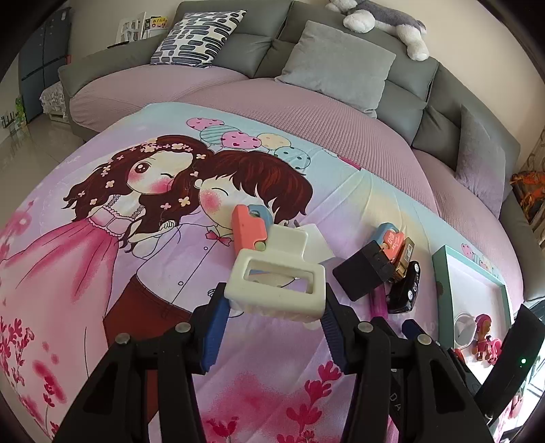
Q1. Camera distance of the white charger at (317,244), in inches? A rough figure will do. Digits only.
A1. 8

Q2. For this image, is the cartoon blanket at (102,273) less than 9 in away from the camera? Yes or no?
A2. Yes.

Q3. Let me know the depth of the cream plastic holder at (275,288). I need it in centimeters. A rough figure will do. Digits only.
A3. 10

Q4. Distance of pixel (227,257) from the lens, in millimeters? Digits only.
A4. 195

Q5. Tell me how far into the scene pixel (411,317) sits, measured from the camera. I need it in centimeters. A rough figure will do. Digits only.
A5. 20

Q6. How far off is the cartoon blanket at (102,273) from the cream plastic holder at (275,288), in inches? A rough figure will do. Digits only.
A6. 6

